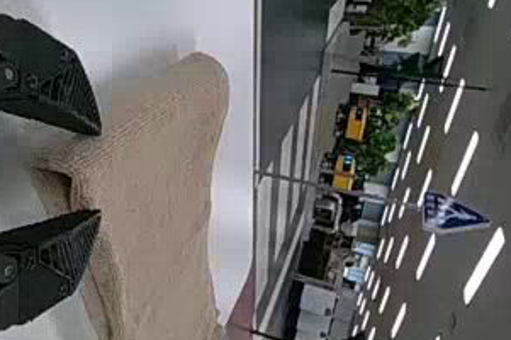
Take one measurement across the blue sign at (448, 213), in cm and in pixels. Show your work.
Real span ≈ 43.9 cm
Opposite edges: (423, 213), (479, 213)
Span in pixels = 479 − 423 = 56 px
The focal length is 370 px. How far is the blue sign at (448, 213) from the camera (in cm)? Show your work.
Depth = focal length × real span ÷ span in pixels = 370 × 43.9 ÷ 56 = 290.1 cm
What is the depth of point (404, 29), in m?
8.175
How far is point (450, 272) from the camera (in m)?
6.072
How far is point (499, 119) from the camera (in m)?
5.257
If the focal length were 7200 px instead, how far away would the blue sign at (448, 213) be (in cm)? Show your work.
Depth = focal length × real span ÷ span in pixels = 7200 × 43.9 ÷ 56 = 5644.3 cm
